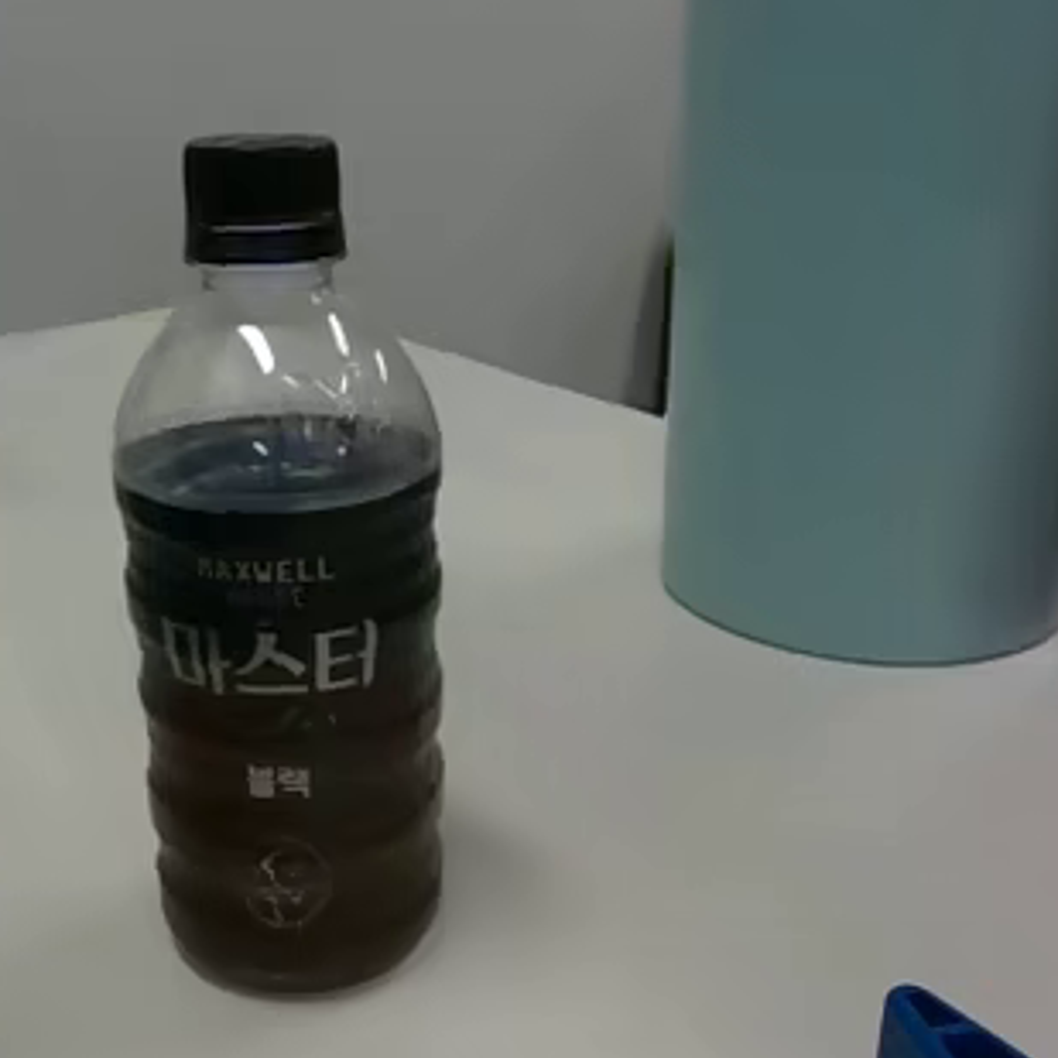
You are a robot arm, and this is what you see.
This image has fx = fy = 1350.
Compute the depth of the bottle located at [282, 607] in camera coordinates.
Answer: I'd say 262mm.
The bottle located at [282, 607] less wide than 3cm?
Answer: no
